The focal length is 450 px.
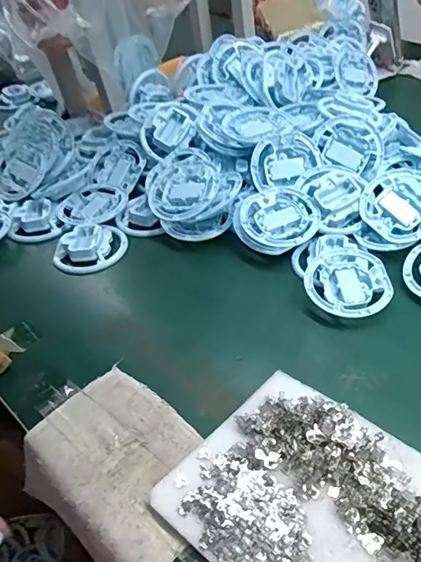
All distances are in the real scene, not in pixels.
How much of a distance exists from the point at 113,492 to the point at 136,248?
394mm

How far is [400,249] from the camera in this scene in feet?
1.903

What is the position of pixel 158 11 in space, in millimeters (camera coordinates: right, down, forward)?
(-87, -488, 951)

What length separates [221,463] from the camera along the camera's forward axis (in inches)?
15.27

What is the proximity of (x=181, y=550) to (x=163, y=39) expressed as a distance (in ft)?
3.007

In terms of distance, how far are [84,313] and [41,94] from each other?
921 mm

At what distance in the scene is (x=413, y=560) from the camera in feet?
0.969

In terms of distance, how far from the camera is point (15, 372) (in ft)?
1.812

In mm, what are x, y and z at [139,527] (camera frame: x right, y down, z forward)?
(-61, 211, 364)

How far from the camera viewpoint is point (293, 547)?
32.4 centimetres

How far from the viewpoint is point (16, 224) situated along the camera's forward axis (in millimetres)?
785

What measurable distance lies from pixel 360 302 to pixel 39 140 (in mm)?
694

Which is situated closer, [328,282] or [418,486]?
[418,486]

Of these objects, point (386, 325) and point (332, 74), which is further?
point (332, 74)

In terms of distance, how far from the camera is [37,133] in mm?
970

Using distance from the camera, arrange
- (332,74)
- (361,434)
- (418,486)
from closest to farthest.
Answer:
(418,486), (361,434), (332,74)

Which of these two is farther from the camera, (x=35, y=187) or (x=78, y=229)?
(x=35, y=187)

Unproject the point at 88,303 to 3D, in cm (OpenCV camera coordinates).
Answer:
(-15.6, 3.4, 61.3)

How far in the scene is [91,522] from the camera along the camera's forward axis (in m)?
0.380

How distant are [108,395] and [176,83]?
0.722 m

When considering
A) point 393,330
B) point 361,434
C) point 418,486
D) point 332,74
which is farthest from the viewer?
point 332,74

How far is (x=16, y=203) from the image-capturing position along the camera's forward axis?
2.818ft

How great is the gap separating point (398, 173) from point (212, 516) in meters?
0.522
